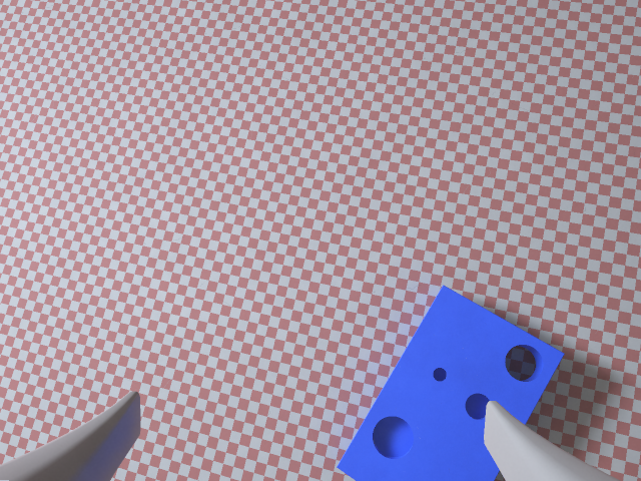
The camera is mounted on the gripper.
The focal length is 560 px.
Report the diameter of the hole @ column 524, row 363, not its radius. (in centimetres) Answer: Roughly 3 cm
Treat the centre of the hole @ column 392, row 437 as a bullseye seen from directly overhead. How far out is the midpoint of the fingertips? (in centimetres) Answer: Roughly 4 cm
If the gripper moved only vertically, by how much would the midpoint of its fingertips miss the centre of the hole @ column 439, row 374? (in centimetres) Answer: Roughly 4 cm
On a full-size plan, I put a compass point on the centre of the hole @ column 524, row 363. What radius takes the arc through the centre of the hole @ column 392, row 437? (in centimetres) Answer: Roughly 12 cm
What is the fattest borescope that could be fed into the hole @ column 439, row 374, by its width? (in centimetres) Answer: Roughly 1 cm
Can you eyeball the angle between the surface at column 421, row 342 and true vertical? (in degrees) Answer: Roughly 90°
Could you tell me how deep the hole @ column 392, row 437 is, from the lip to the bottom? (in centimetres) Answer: Roughly 1 cm
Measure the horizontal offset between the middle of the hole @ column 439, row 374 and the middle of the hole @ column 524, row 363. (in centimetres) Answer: Roughly 7 cm
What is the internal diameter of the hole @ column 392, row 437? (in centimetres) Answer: Roughly 3 cm
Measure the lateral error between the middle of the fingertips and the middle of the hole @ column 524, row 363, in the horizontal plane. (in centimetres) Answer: Roughly 11 cm
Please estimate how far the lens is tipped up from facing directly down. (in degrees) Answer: Roughly 16°
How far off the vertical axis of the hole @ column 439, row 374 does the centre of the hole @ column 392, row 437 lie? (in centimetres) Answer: Roughly 6 cm
